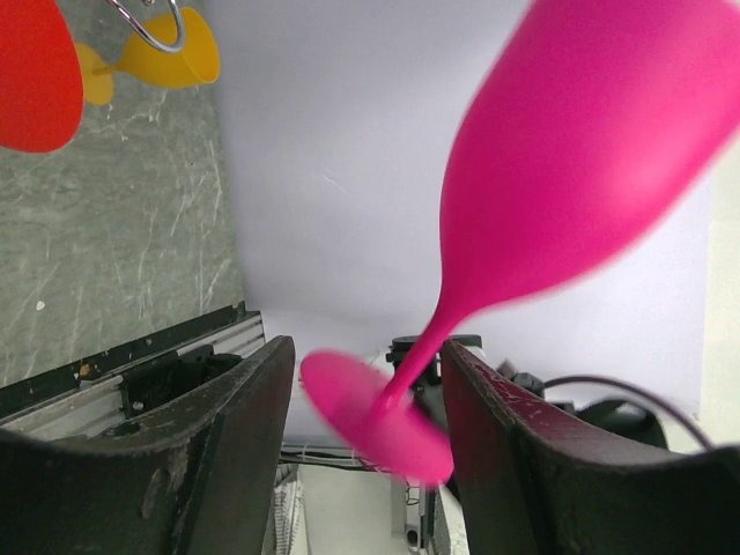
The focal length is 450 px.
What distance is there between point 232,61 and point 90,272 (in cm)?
53.9

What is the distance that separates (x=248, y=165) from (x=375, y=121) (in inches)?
10.68

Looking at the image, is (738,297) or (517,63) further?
(738,297)

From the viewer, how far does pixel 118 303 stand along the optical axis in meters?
0.596

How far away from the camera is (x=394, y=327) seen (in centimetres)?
90.0

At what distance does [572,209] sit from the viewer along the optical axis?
14.0 centimetres

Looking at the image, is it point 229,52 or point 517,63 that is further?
point 229,52

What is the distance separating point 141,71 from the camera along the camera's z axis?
532 millimetres

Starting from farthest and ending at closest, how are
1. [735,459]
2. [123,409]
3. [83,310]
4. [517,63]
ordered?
[123,409]
[83,310]
[517,63]
[735,459]

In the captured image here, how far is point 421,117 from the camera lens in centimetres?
81.8

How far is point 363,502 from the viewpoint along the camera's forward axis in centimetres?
102.9

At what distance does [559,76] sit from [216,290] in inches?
29.98

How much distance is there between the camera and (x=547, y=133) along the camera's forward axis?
0.467 feet

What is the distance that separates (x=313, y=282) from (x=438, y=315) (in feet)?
2.484

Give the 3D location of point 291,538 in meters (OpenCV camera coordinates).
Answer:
(-0.166, 0.555, 0.964)

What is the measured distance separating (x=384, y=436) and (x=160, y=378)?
0.572 m

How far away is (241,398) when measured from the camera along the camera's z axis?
94 mm

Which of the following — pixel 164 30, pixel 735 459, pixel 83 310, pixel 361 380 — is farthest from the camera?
pixel 83 310

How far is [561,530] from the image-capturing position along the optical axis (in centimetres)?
6.1

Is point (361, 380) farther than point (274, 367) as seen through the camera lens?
Yes

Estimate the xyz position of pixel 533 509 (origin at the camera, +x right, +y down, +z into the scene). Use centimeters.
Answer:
(2.6, 3.6, 7.0)

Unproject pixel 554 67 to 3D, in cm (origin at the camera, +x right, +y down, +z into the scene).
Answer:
(5.9, -6.8, 14.3)

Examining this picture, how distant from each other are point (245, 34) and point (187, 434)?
0.968 metres
